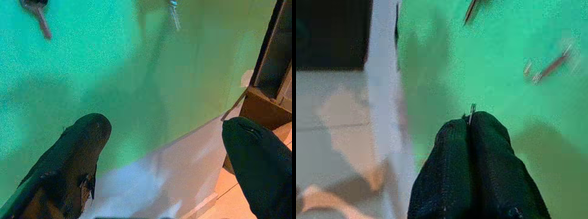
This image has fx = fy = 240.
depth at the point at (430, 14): 29.5 cm
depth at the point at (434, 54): 29.3 cm
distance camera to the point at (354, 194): 83.4 cm
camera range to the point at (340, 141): 88.9 cm
